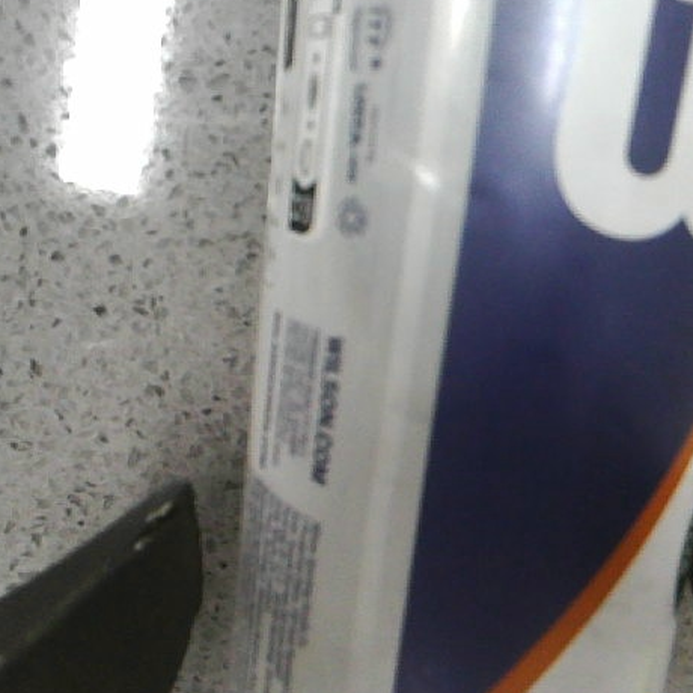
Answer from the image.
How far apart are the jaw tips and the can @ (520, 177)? 64 millimetres.
